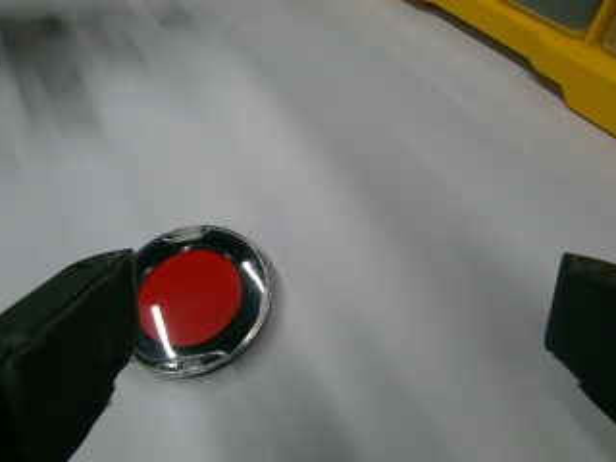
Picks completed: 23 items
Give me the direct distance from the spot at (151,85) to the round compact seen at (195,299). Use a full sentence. As the crow flies, the spot at (151,85) to the round compact seen at (195,299) is 0.153 meters.
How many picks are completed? 23 items
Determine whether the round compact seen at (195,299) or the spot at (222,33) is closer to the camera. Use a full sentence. Looking at the round compact seen at (195,299) and the spot at (222,33), what sits nearer the lens is the round compact seen at (195,299).
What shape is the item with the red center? It is round.
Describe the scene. A round, shiny black case with a red center lies on a pale grey surface. Dark gripper fingers show at the left and right edges. Part of a yellow object is visible in the upper right corner.
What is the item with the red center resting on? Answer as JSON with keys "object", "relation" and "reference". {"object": "item with the red center", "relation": "on", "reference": "pale grey surface"}
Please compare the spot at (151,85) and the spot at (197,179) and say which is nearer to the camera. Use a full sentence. In the comparison between the spot at (151,85) and the spot at (197,179), the closer to the camera is the spot at (197,179).
